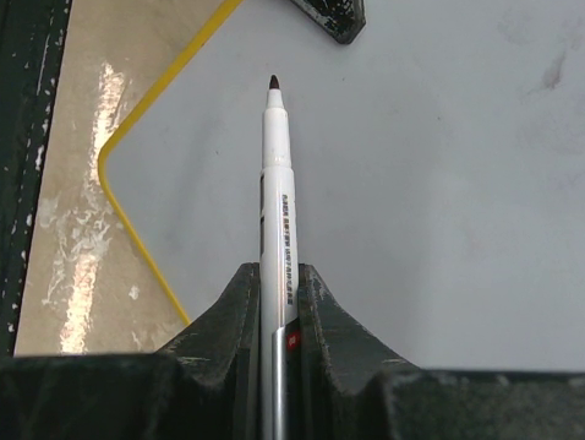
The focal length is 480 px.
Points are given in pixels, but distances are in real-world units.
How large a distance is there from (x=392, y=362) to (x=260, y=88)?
0.170m

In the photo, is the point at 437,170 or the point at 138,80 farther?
the point at 138,80

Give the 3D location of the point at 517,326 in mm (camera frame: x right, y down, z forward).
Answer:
(89, 42, 191)

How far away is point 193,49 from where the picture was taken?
9.50 inches

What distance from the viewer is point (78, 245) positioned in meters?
0.327

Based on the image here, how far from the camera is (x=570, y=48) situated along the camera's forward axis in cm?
15.5

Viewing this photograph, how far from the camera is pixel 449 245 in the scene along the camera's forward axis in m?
0.198

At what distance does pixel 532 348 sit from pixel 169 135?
0.679 ft

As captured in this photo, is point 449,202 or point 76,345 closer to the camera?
point 449,202

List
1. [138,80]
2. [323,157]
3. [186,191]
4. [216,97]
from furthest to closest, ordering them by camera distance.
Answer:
1. [138,80]
2. [186,191]
3. [216,97]
4. [323,157]

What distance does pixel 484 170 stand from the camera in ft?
0.597

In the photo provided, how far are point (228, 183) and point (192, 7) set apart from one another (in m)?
0.199

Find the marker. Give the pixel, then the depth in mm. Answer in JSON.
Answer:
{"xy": [278, 197], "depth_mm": 131}

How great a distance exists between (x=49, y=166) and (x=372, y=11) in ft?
0.829

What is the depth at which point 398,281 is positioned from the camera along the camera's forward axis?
0.215 m

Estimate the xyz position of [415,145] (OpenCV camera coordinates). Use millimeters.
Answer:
(49, -30, 194)

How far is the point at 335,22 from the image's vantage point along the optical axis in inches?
7.43

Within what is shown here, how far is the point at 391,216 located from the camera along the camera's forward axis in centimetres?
20.9
